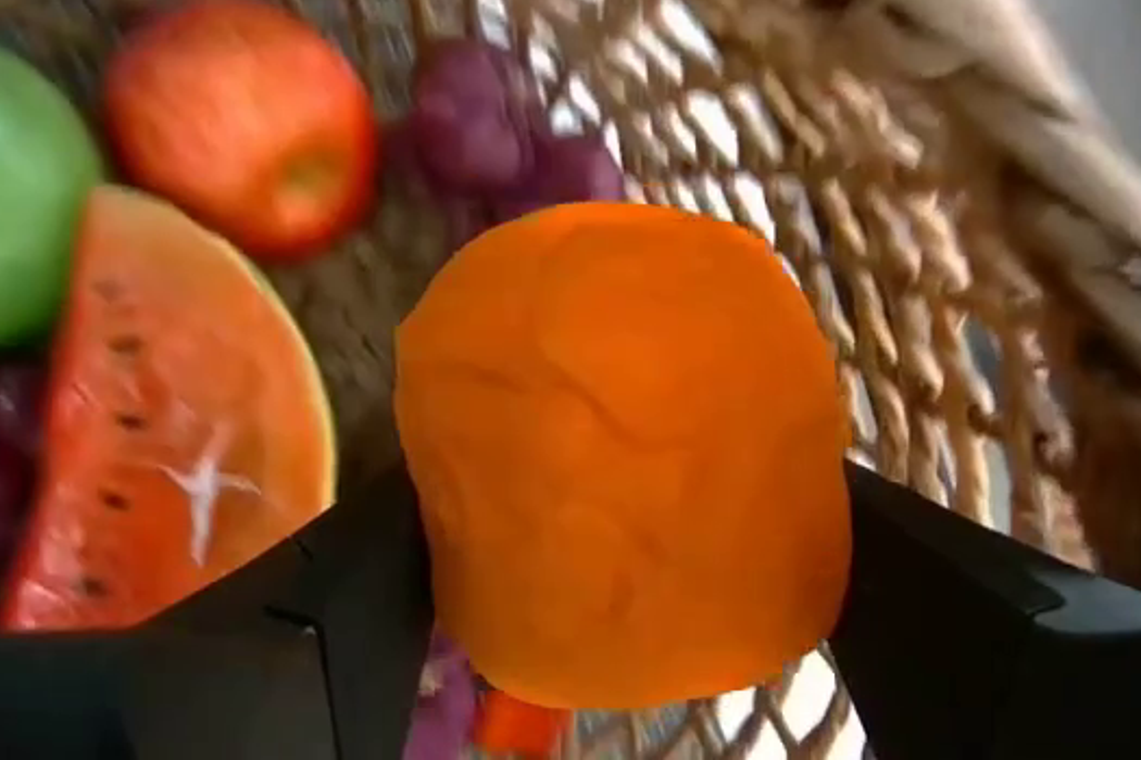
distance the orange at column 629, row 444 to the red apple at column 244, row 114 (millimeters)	160
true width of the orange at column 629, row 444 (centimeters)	5.4
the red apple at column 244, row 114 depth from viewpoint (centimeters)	18.7
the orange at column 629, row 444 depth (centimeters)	8.3
